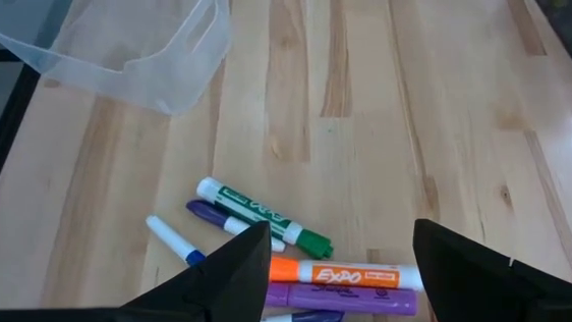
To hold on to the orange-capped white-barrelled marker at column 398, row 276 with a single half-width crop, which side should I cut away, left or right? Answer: Left.
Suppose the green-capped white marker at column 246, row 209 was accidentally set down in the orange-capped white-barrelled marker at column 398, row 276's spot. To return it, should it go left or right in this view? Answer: Left.
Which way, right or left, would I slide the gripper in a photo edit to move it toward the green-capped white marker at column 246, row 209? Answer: Left.
